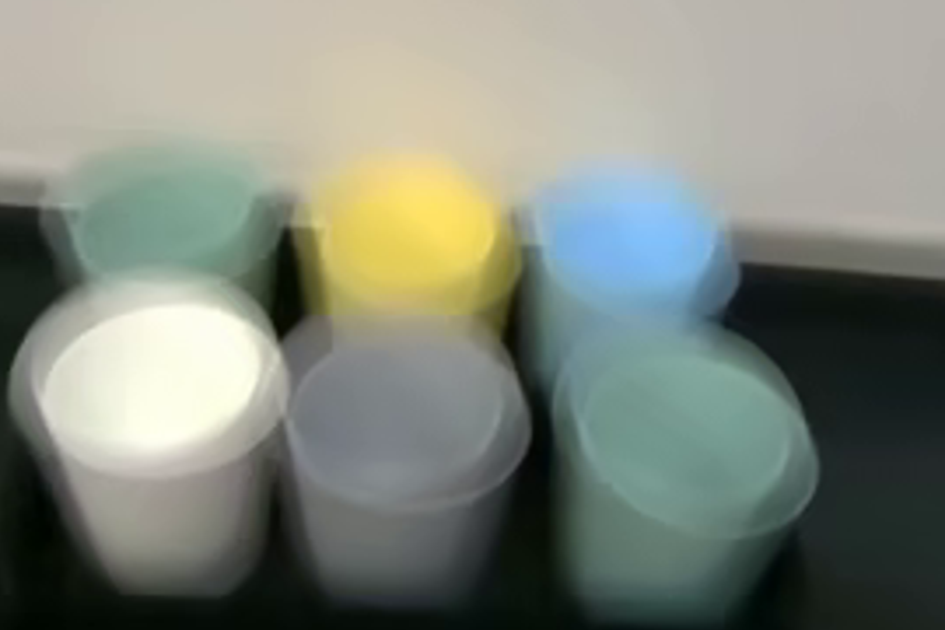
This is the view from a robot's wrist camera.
Which is it in the photo: is the yellow cup at (411,236) up or down from the white cup at (145,379)? Up
Is the width of the white cup at (145,379) too great for fingers that open to 36 mm? Reply YES or NO. YES
If you use the yellow cup at (411,236) as a reference, is the white cup at (145,379) on the left or the right in the photo? Left
